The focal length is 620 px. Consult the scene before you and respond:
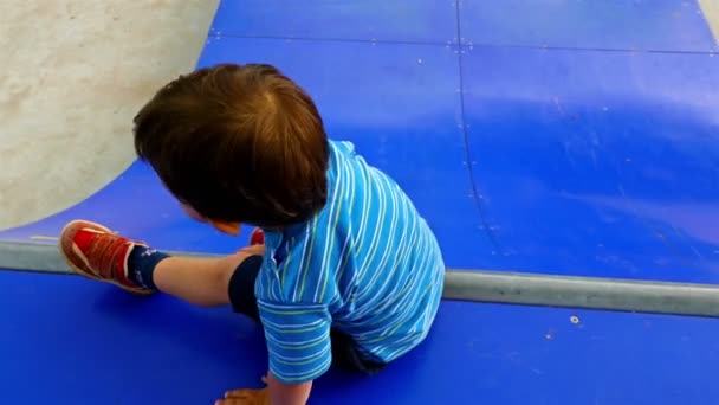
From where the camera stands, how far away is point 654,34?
1.95 meters

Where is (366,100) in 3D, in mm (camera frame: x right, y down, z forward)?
(18, -289, 1769)

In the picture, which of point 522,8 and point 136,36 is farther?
point 136,36

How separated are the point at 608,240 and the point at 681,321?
11.7 inches

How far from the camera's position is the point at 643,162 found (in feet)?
5.16

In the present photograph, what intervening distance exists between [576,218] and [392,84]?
668mm

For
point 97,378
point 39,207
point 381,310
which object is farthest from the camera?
point 39,207

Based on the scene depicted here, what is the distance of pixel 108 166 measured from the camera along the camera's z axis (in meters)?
1.99

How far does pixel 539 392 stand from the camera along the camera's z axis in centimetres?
101

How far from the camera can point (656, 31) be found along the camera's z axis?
6.43ft

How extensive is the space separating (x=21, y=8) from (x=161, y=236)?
1.79m

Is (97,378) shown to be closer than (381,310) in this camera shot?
No

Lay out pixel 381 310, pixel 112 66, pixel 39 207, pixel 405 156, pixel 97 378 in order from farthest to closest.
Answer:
pixel 112 66 > pixel 39 207 > pixel 405 156 > pixel 97 378 > pixel 381 310

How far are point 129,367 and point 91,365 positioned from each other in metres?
0.06

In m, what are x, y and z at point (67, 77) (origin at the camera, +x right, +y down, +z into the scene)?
(-1.06, -0.45, 2.28)

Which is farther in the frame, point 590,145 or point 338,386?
point 590,145

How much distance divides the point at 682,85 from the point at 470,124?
0.63 metres

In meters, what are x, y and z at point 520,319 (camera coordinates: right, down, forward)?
(0.29, 0.21, 1.10)

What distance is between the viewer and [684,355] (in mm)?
1048

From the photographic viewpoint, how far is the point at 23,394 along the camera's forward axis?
1014mm

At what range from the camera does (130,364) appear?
3.46ft

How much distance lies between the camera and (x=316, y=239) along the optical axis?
0.70 metres

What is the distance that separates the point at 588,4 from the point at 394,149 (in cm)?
95
